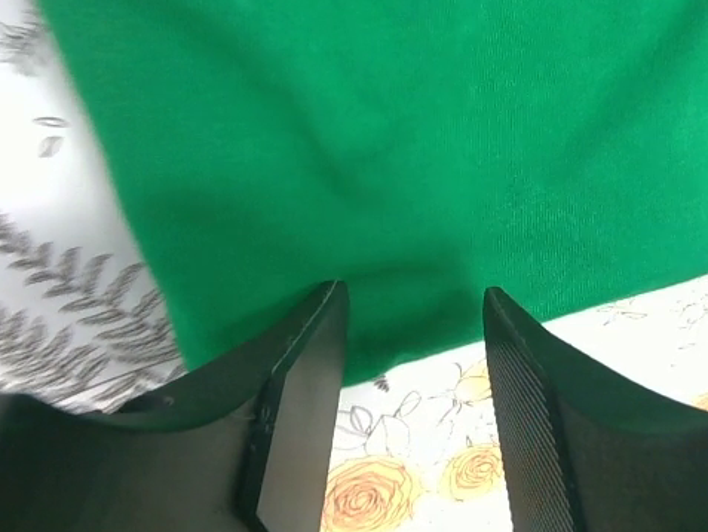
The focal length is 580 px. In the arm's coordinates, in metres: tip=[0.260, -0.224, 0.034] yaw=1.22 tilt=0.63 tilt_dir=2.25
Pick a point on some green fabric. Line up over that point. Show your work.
Green fabric: at (578, 88)
Going straight down, the gripper lands at: (394, 278)
Error right in the image ≈ 0.050 m
Error up in the image ≈ 0.050 m
Image right, in the arm's axes = (cos(yaw), sin(yaw)) = (cos(1.22), sin(1.22)) = (0.344, 0.939)
Image up, in the arm's axes = (-sin(yaw), cos(yaw)) = (-0.939, 0.344)
Move = error right × image right + error up × image up = 0.050 × (0.344, 0.939) + 0.050 × (-0.939, 0.344) = (-0.030, 0.064) m
New position = tip + move = (0.260, -0.224) + (-0.030, 0.064) = (0.230, -0.160) m
Distance to move = √((-0.030)² + 0.064²) = 0.071 m
Already lined up (within 0.02 m)? 0.071 ≥ 0.02, so no
